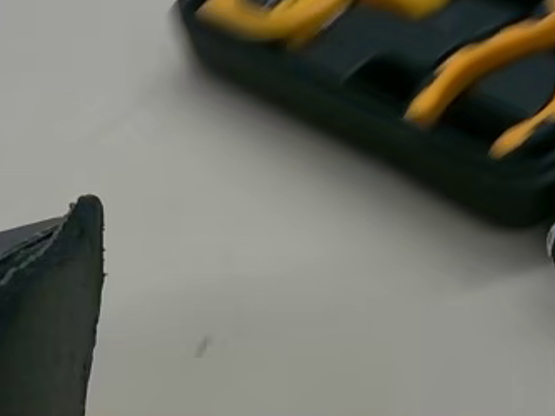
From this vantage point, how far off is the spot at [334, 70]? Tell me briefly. 11.0 inches, roughly.
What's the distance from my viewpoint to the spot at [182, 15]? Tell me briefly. 12.5 inches or so.
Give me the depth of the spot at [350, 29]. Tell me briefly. Around 11.7 inches.
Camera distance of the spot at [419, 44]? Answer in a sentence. The spot at [419, 44] sits about 11.2 inches away.
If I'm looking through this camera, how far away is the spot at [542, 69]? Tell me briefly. Maybe 10.2 inches.
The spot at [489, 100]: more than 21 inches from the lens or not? No.
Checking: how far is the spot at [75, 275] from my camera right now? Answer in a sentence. The camera is 3.3 inches from the spot at [75, 275].
